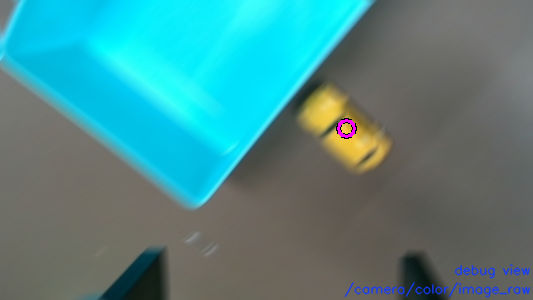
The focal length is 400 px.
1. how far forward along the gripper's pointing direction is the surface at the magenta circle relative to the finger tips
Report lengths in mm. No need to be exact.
260
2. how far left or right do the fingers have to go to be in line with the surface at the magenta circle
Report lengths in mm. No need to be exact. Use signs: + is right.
+49
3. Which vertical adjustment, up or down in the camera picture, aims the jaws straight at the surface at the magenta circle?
up
